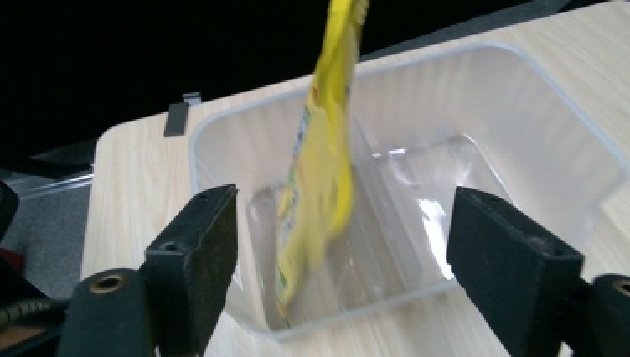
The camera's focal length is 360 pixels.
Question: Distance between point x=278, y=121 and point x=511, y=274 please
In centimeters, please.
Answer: 21.6 cm.

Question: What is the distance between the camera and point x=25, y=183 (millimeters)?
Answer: 1150 mm.

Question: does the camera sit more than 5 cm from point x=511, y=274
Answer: Yes.

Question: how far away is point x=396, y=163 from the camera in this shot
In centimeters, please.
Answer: 32.2 cm.

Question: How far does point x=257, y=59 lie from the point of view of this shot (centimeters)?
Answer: 91.8 cm.

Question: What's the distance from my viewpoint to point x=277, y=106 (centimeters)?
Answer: 26.1 cm.

